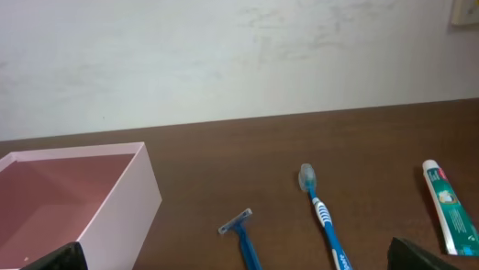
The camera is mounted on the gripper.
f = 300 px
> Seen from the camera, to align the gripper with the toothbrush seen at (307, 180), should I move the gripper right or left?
Right.
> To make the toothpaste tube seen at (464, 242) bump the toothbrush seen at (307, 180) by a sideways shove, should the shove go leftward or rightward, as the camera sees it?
Leftward.
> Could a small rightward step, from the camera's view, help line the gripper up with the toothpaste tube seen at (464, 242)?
Yes.
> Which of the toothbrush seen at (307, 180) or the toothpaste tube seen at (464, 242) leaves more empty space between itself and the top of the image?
The toothpaste tube.
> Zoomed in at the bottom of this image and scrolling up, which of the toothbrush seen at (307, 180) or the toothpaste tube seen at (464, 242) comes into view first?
The toothpaste tube.
